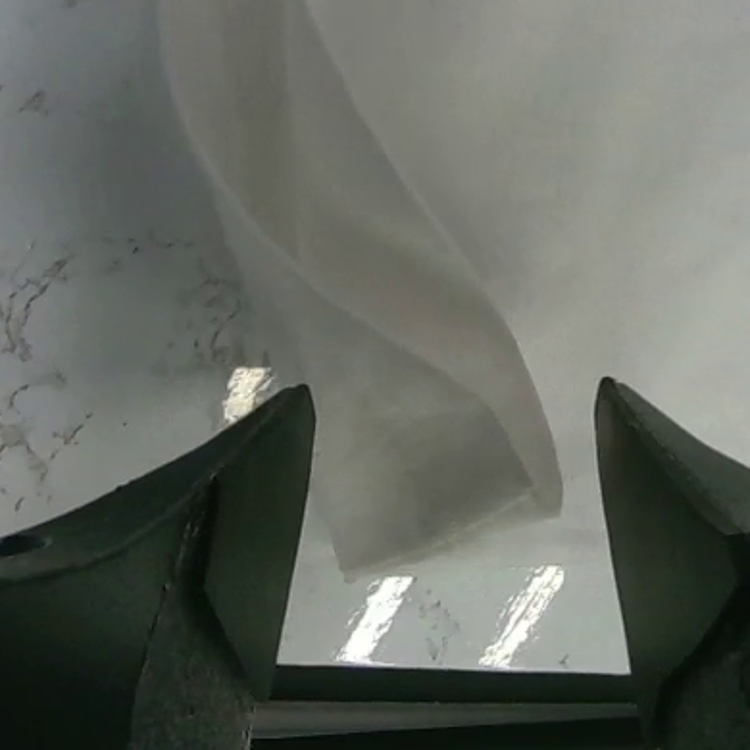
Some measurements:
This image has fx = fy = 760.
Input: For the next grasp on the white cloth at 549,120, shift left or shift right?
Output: Right
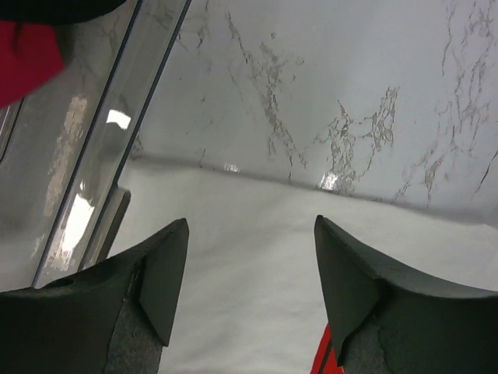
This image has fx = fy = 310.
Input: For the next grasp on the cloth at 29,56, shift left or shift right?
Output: Left
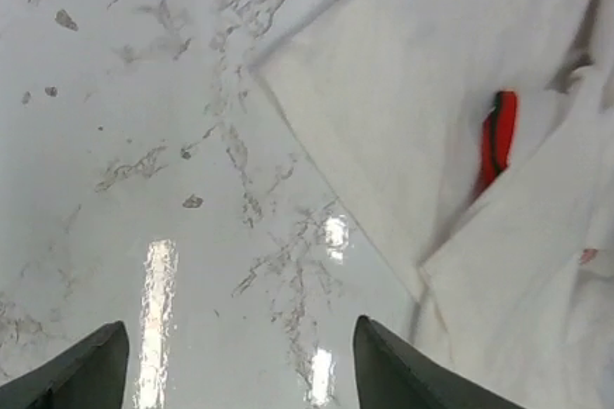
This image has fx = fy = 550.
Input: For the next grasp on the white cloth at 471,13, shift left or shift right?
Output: Right
